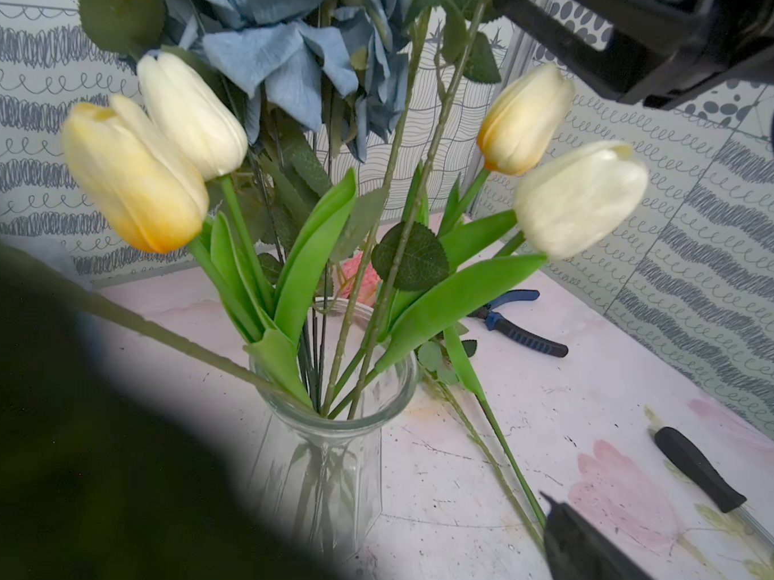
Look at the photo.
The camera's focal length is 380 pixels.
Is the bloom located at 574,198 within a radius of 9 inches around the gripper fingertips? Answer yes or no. yes
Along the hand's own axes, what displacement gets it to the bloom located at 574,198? 3.1 inches to the right / 2.4 inches up / 3.0 inches forward
